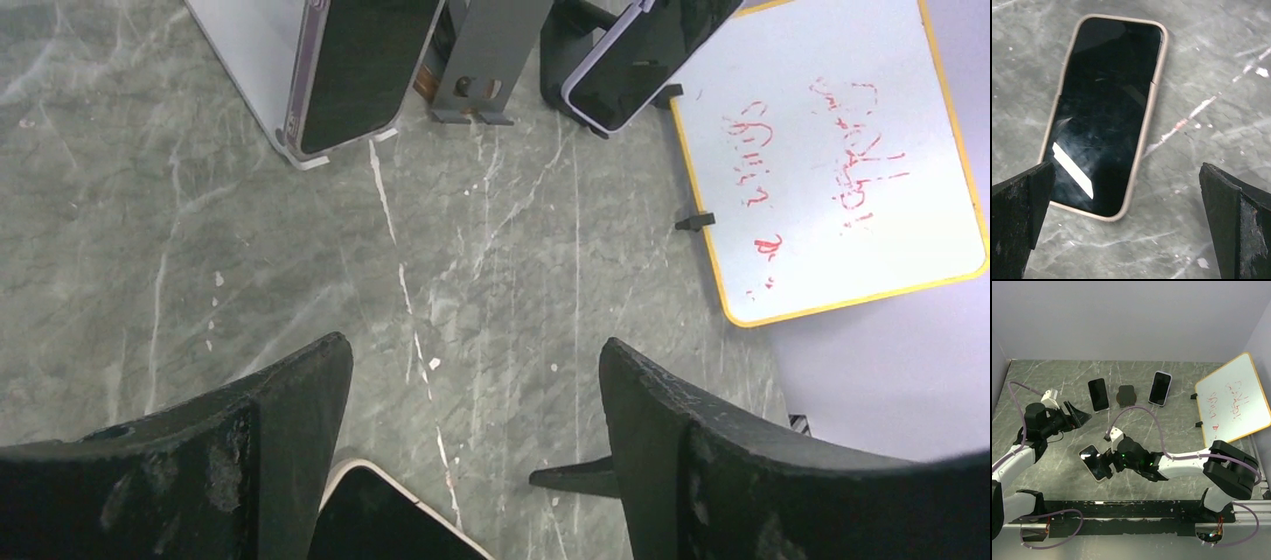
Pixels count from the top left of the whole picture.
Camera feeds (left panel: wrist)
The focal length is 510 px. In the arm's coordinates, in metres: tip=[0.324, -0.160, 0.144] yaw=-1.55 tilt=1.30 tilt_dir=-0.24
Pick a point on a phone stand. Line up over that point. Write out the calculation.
Phone stand: pixel (485, 60)
Where the gripper would land: (289, 380)
Error right in the picture ≈ 0.081 m
Error up in the picture ≈ 0.211 m
Picture right, in the arm's axes = (cos(yaw), sin(yaw)) = (cos(-1.55), sin(-1.55)) = (0.021, -1.000)
Picture up, in the arm's axes = (-sin(yaw), cos(yaw)) = (1.000, 0.021)
Move = error right × picture right + error up × picture up = 0.081 × (0.021, -1.000) + 0.211 × (1.000, 0.021) = (0.213, -0.077) m
Target = tip + move = (0.324, -0.160) + (0.213, -0.077) = (0.537, -0.237) m
Length of the move = √(0.213² + (-0.077)²) = 0.226 m
Lined up already (within 0.02 m)? 0.226 ≥ 0.02, so no
